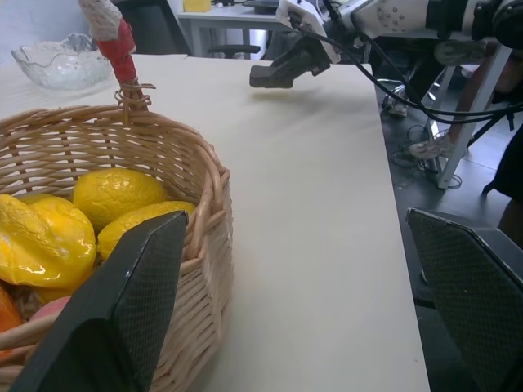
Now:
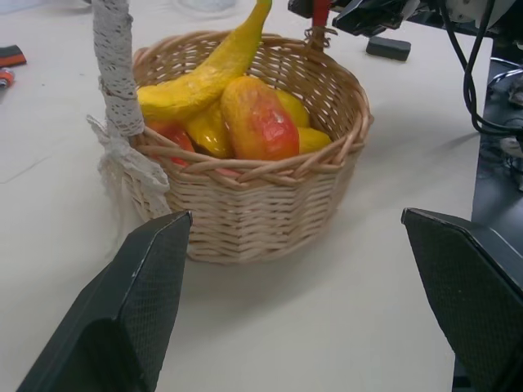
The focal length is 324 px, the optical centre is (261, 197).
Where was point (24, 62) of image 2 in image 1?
out of view
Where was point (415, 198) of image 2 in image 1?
[319, 247]
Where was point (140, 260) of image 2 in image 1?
on the gripper
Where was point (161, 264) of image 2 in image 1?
on the gripper
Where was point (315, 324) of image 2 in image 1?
out of view
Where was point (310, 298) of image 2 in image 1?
out of view
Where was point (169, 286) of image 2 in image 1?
on the gripper
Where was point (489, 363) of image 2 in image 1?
on the gripper
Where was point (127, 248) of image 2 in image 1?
on the gripper
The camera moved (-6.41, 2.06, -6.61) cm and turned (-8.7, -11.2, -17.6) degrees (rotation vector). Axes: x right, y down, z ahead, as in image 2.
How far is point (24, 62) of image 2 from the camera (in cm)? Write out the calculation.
Match in image 1: out of view, so can't triangulate
Depth by eye ≈ 41.5 cm
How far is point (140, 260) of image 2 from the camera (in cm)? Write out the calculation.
Match in image 1: it moves with the camera, so can't triangulate
Depth by eye ≈ 6.6 cm
